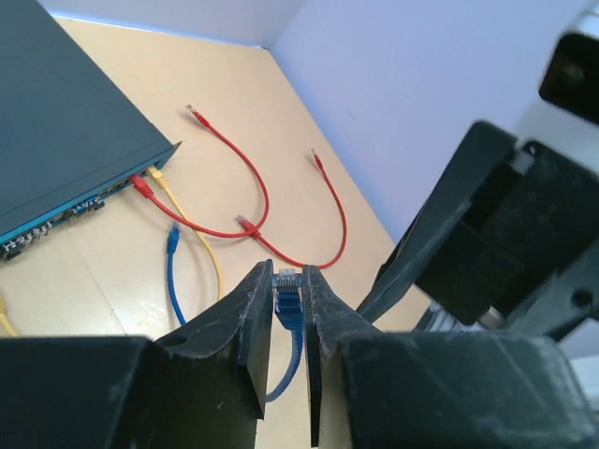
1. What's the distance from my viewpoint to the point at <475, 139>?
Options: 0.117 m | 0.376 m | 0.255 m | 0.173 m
0.173 m
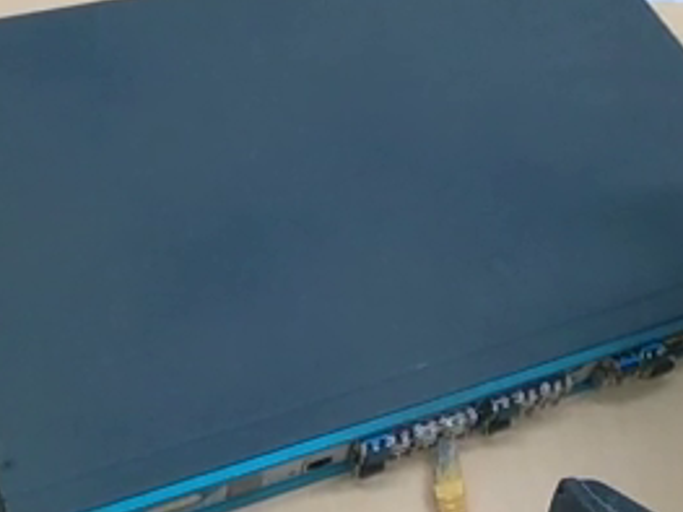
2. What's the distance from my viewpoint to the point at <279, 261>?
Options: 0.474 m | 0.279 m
0.474 m
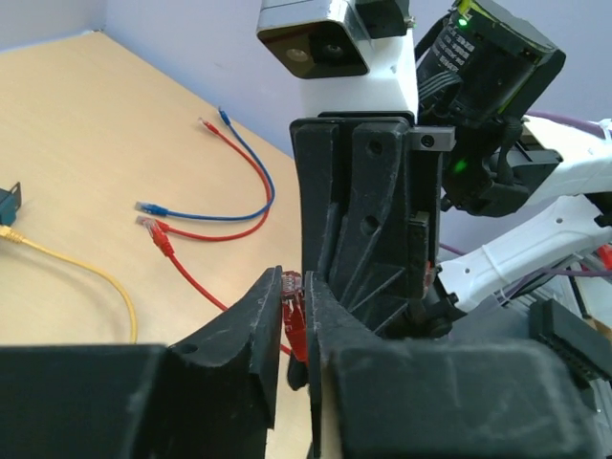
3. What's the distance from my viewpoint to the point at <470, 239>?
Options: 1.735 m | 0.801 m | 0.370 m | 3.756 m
0.801 m
